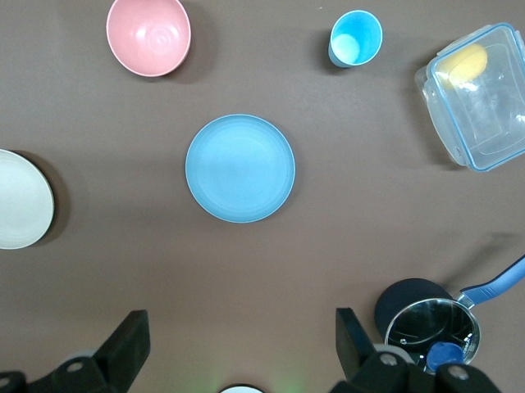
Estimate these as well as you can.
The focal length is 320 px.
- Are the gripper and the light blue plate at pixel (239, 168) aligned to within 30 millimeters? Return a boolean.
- false
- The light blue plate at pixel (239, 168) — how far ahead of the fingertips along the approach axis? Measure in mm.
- 442 millimeters
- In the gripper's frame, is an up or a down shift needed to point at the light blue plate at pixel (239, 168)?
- up
